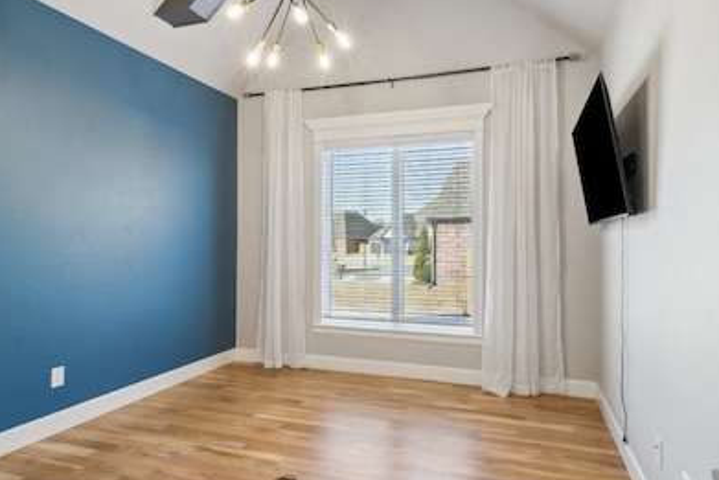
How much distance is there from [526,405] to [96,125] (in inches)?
147

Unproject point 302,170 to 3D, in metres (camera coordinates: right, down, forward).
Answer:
(-0.51, -0.67, 4.13)

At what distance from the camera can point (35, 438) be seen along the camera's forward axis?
2.77m

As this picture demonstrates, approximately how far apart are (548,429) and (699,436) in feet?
4.94

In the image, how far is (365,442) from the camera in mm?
2578

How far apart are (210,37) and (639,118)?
3365 millimetres

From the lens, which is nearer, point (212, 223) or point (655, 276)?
point (655, 276)

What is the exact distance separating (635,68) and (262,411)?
3187mm

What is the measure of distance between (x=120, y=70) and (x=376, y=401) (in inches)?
124

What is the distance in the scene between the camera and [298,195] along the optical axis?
4.13 metres

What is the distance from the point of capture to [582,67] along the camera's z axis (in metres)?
3.21

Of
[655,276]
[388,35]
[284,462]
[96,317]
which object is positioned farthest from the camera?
[388,35]

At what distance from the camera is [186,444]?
265cm

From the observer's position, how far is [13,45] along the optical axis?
2.69 meters

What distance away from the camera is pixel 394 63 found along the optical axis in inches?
150

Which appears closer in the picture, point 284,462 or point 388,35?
point 284,462

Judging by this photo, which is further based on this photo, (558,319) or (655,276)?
(558,319)

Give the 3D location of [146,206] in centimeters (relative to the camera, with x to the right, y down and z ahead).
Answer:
(-169, -26, 357)

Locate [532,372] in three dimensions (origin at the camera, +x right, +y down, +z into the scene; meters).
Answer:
(1.39, 1.05, 3.22)

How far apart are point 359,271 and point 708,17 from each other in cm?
324

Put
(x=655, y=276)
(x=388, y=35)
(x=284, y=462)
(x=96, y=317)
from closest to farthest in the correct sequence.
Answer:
1. (x=655, y=276)
2. (x=284, y=462)
3. (x=96, y=317)
4. (x=388, y=35)

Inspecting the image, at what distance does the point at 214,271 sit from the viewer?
425cm

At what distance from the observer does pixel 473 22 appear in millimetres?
3528
